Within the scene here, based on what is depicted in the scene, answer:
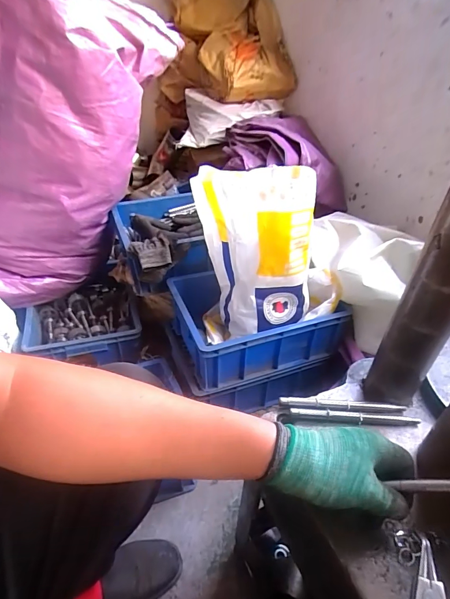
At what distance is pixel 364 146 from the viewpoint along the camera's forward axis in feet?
3.65

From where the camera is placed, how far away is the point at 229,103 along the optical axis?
135.1 cm

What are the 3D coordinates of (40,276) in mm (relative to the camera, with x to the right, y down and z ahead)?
(-499, -58, 1028)

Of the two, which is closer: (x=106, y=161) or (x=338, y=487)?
(x=338, y=487)

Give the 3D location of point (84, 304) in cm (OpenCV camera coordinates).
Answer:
(-42.0, 2.1, 111.9)

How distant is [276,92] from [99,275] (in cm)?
88.9

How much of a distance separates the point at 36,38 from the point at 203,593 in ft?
3.67

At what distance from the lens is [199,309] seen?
1024 mm

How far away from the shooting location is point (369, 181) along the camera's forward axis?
115.5cm

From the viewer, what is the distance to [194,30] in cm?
141.7

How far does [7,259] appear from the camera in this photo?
3.291 ft

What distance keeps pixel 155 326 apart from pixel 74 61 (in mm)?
599

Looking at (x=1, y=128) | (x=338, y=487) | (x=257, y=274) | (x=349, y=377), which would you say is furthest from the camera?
(x=1, y=128)

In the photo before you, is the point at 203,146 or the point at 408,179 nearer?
the point at 408,179

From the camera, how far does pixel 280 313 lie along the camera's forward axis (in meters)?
0.88

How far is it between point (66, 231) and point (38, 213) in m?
0.07

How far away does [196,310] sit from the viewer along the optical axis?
1.02 metres

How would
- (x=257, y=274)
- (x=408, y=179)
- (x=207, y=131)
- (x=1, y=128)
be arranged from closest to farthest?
(x=257, y=274), (x=1, y=128), (x=408, y=179), (x=207, y=131)

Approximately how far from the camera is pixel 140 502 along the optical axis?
15.71 inches

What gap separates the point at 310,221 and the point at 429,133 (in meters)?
0.49

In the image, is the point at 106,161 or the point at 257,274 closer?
the point at 257,274

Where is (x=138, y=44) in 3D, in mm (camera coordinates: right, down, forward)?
(-189, -563, 882)

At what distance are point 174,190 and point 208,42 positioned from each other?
1.574 feet
